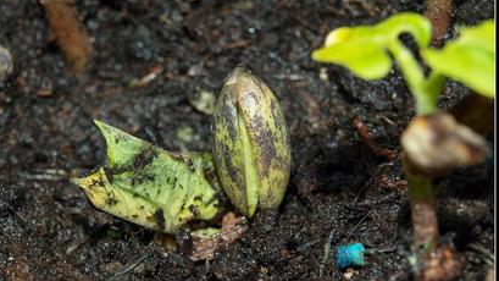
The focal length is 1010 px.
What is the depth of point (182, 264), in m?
0.15
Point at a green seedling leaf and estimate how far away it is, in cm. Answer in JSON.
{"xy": [150, 183], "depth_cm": 14.9}
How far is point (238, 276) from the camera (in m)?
0.14
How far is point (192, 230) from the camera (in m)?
0.16
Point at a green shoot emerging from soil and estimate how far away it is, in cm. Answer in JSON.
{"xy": [425, 91], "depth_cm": 11.5}
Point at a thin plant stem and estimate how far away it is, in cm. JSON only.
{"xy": [412, 178], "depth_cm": 12.0}
